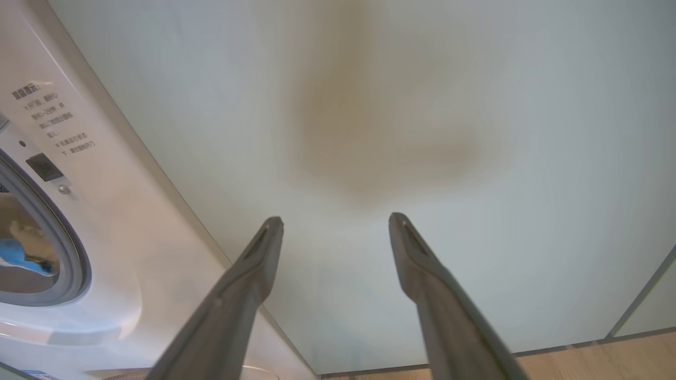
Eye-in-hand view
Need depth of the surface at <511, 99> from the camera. 15.3 cm
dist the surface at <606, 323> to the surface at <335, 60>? 45.5 cm
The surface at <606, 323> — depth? 31.9 cm
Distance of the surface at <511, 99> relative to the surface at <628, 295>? 31.1 cm
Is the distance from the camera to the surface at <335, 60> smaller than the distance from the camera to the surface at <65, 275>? yes
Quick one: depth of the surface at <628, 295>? 28.1 cm
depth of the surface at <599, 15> 12.6 cm
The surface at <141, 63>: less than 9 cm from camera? no
